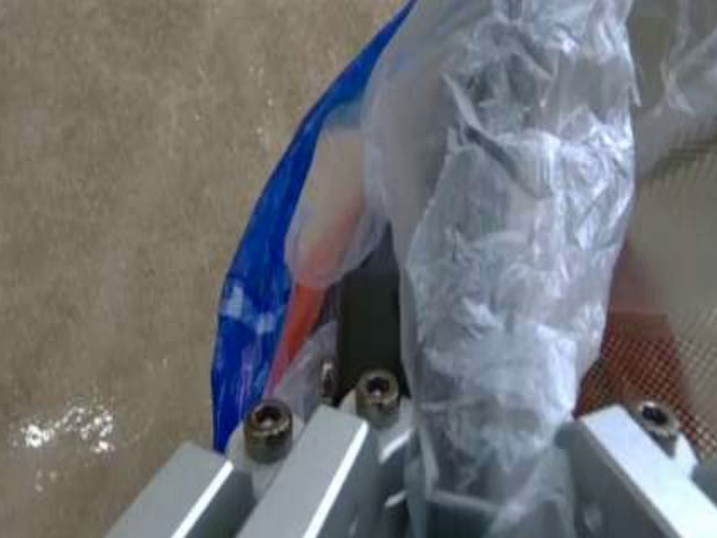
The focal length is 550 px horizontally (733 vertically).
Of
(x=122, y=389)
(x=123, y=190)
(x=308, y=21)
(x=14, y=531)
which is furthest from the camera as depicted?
(x=308, y=21)

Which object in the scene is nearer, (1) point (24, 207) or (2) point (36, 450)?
(2) point (36, 450)

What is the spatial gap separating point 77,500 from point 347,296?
375 mm

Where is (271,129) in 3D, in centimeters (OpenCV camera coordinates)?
(-9.1, -11.2, 59.8)

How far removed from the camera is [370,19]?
71.9 cm

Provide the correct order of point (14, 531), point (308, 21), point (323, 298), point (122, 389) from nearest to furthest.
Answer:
point (323, 298)
point (14, 531)
point (122, 389)
point (308, 21)

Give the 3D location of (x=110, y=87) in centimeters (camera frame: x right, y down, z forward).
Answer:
(-23.7, -13.2, 53.7)

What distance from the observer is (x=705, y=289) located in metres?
0.205

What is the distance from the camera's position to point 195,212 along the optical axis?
1.740 ft

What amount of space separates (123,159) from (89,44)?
0.334 ft

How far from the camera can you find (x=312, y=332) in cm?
13.5

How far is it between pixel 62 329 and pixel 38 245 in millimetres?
59

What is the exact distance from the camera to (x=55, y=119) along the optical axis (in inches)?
19.89

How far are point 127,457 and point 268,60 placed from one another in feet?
1.162

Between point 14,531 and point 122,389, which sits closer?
point 14,531

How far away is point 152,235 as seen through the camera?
506 mm

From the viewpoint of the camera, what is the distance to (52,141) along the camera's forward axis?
497 millimetres

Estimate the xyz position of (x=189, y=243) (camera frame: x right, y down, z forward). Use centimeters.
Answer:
(-15.5, -1.8, 51.7)

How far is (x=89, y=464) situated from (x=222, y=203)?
0.212m

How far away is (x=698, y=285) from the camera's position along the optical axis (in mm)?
205

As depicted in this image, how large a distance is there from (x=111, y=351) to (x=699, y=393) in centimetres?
41.6

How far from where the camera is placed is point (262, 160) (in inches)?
22.84

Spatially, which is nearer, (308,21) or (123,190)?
(123,190)
